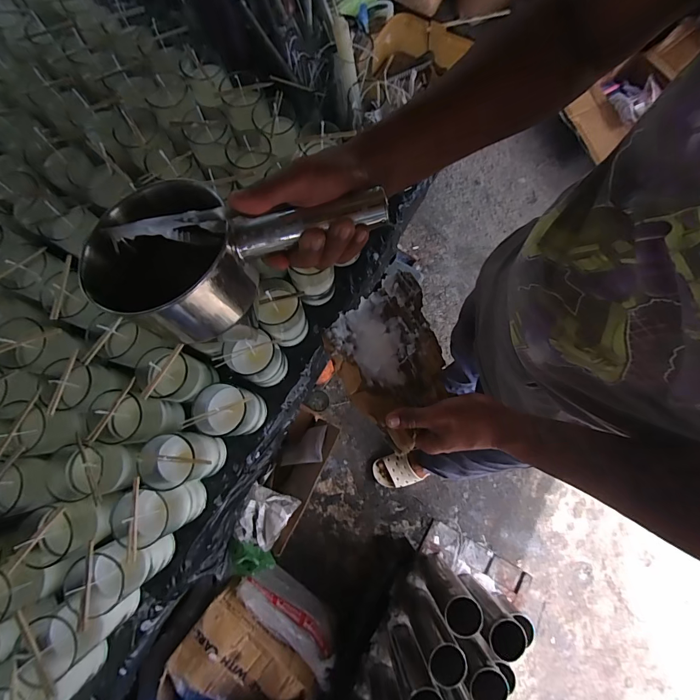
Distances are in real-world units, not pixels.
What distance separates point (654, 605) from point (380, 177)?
1.61 metres

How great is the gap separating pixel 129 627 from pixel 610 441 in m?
0.65

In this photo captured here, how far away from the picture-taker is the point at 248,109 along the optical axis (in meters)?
0.54

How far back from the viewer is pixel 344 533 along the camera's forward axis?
1.13 m

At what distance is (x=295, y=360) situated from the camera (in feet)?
1.93

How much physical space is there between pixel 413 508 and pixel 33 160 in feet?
3.92

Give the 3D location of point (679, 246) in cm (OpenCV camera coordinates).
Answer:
(21.0, -6.6, 23.2)

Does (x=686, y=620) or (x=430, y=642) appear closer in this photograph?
(x=430, y=642)

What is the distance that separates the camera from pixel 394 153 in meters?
0.31

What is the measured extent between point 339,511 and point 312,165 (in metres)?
1.09

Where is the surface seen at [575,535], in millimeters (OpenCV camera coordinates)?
(707, 583, 1142)

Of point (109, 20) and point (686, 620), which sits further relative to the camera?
point (686, 620)

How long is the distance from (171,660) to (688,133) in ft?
3.89

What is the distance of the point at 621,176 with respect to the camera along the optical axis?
0.28m

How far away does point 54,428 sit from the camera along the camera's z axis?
18.63 inches

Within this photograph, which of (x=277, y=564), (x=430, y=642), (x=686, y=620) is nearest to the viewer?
(x=430, y=642)

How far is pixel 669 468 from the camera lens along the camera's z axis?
30.0 centimetres

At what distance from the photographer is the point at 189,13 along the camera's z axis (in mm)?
698

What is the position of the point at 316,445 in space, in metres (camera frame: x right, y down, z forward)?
(-0.087, 0.251, 0.953)

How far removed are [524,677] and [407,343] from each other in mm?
1236

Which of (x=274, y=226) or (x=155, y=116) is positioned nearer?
(x=274, y=226)

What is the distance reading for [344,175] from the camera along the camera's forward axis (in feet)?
0.91

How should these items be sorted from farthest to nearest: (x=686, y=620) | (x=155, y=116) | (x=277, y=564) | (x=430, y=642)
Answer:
(x=686, y=620)
(x=277, y=564)
(x=430, y=642)
(x=155, y=116)
